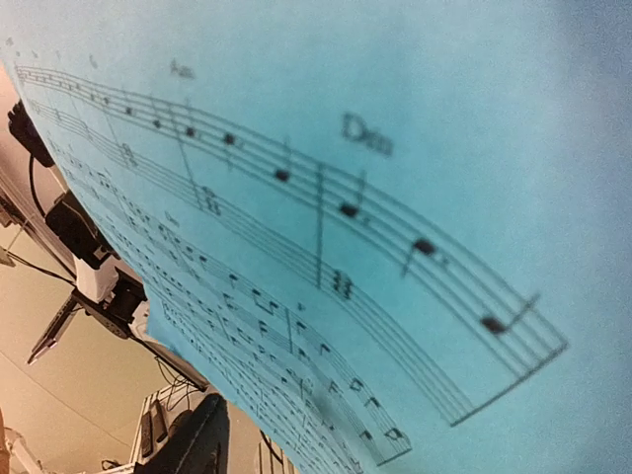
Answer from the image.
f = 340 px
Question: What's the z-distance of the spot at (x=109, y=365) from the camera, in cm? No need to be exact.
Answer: 93 centimetres

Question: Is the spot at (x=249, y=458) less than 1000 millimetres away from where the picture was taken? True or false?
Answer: True

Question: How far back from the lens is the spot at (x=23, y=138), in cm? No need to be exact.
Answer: 17 centimetres

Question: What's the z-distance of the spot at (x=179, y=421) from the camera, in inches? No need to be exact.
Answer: 25 inches

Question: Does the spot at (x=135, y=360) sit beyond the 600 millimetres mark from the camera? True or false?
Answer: True

